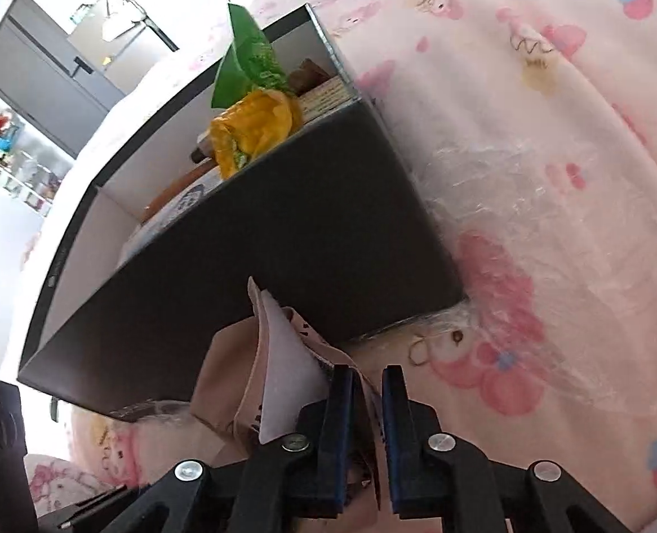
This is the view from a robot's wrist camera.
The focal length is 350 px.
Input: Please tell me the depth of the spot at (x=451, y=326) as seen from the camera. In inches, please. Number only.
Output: 5.9
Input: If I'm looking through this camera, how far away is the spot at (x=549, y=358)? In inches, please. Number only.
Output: 4.7
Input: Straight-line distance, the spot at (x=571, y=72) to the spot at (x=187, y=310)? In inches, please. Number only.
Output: 9.9
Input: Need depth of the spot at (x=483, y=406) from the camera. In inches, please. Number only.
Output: 5.1
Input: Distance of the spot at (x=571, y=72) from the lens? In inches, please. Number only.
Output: 6.0
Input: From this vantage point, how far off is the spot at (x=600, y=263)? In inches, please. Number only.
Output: 4.7
